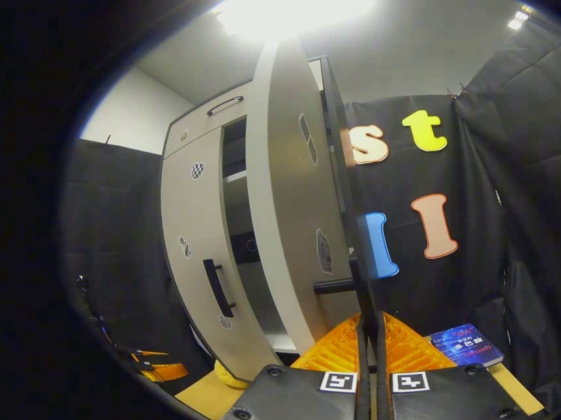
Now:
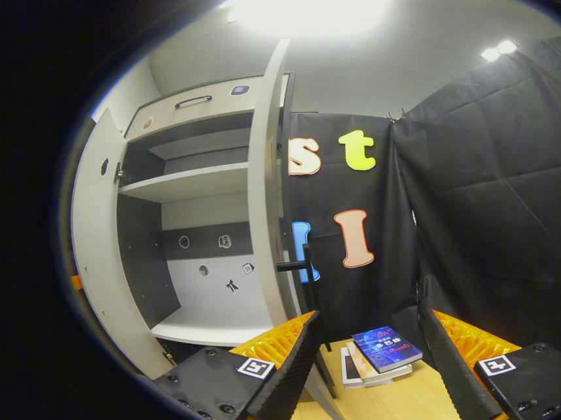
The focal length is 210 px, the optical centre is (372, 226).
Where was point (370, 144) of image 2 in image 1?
[437, 122]
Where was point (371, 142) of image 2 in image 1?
[437, 120]
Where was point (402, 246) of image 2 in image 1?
[487, 232]
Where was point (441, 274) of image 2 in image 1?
[529, 263]
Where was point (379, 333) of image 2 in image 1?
[460, 331]
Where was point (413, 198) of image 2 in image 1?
[495, 177]
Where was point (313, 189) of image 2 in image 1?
[384, 176]
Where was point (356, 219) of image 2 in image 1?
[435, 205]
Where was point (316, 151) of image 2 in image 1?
[381, 137]
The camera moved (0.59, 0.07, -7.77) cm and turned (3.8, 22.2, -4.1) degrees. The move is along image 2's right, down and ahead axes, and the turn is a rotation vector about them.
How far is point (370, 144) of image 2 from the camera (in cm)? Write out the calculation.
Same point in image 1: (437, 122)
Lens distortion: too large to triangulate
Depth by eye ≈ 103.2 cm
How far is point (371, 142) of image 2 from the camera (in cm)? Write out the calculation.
Same point in image 1: (437, 120)
Lens distortion: too large to triangulate
Depth by eye ≈ 103.5 cm
